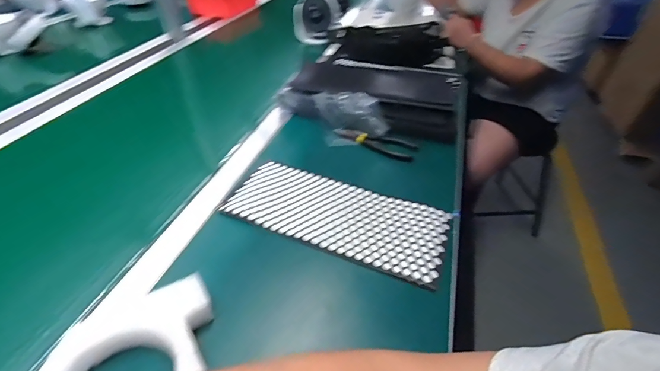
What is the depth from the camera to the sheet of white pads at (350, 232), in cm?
50.9
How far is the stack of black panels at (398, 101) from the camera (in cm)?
71.3
